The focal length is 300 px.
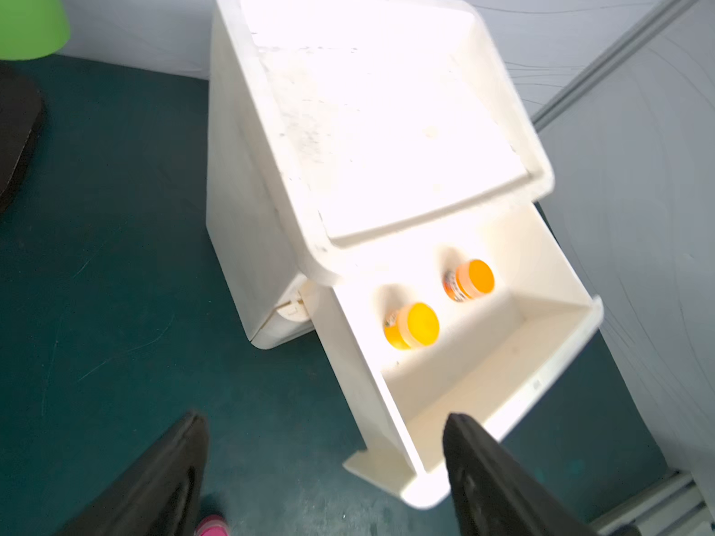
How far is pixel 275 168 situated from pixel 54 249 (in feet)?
1.088

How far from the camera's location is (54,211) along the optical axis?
1.055ft

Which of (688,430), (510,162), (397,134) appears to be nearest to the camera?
(397,134)

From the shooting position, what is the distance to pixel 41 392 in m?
0.268

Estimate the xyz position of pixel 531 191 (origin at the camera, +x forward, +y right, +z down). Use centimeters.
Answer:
(27.3, 14.6, -6.1)

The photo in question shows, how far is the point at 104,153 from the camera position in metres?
0.368

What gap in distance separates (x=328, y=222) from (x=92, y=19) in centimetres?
50.9

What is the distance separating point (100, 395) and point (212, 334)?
11.8cm

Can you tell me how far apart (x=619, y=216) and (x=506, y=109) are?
21.76 inches

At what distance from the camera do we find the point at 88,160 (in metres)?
0.357

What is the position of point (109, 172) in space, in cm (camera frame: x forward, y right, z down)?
(36.2, -32.4, -11.6)

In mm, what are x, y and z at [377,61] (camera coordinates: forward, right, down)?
(254, 16, -162)

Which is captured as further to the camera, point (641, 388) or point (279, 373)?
point (641, 388)

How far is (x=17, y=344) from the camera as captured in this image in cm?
27.0

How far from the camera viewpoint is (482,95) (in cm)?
29.4

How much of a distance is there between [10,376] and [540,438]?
671 mm

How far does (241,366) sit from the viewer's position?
35.3cm

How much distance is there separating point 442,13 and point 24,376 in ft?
1.636

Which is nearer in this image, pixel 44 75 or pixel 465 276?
pixel 465 276

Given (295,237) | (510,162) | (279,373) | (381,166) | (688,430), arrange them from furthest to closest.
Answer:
(688,430) → (279,373) → (510,162) → (381,166) → (295,237)

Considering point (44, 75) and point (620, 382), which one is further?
point (620, 382)

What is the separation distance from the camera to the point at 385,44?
0.257 metres

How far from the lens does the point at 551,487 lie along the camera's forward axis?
0.480m
